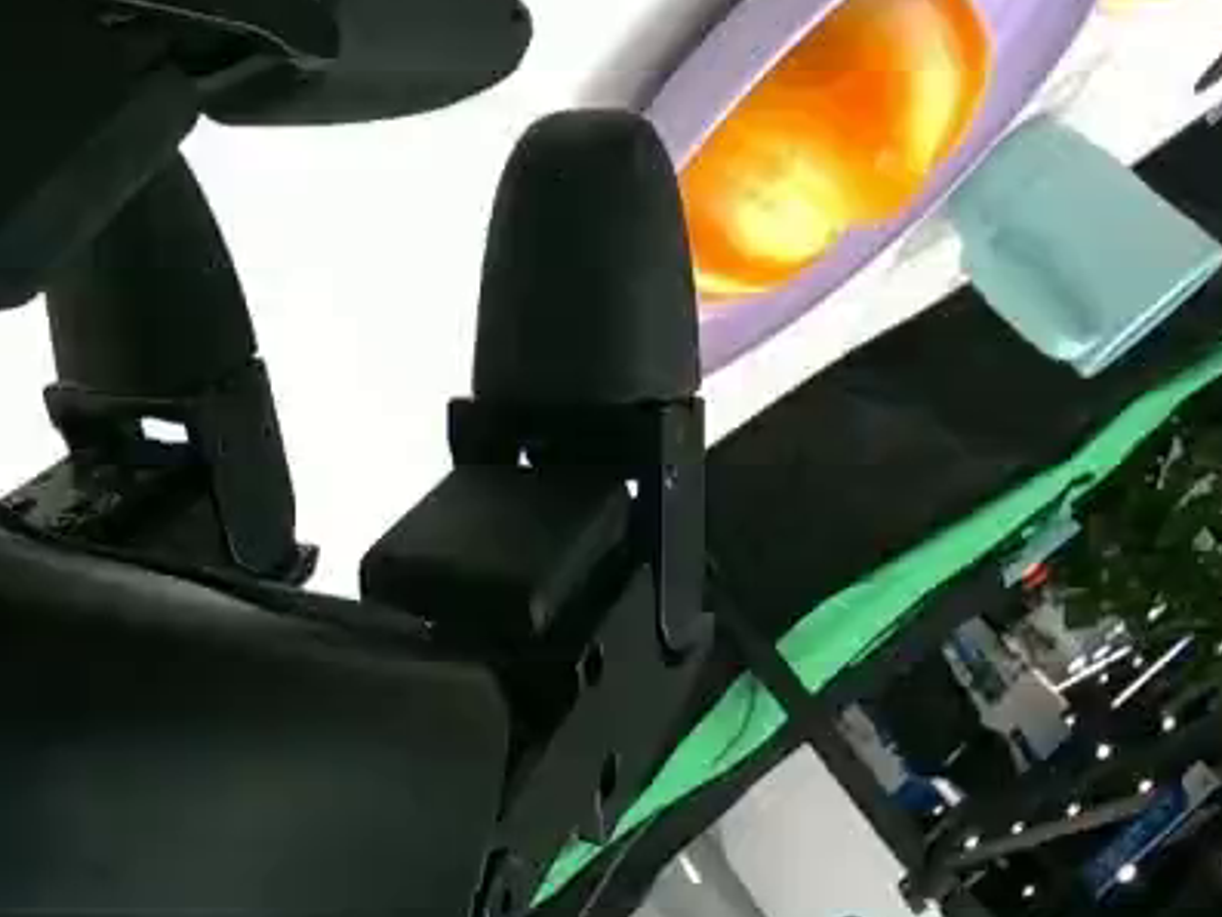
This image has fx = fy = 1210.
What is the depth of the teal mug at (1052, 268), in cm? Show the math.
Actual span ~ 8.4 cm
Endpoints: (1007, 320), (1136, 175)
Apparent span = sqrt((1136 - 1007)**2 + (320 - 175)**2) = 194 px
Depth = focal length * actual span / apparent span = 1210 * 8.4 / 194 = 52.4 cm
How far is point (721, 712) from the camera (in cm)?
87.2
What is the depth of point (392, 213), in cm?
25.9
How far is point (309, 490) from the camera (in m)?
0.35
